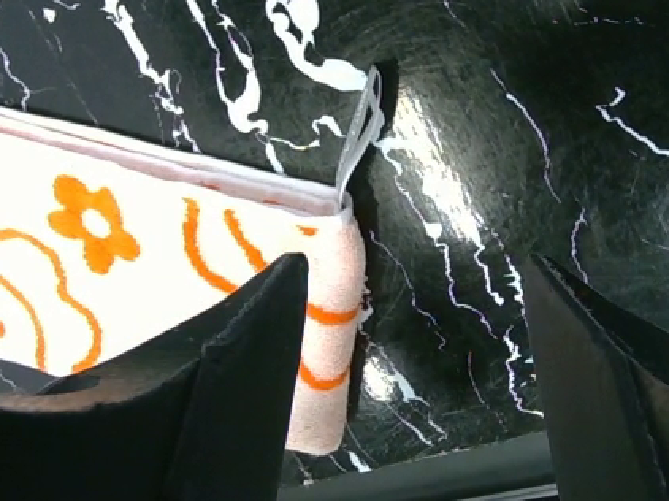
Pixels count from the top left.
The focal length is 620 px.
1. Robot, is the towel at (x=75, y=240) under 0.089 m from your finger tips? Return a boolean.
False
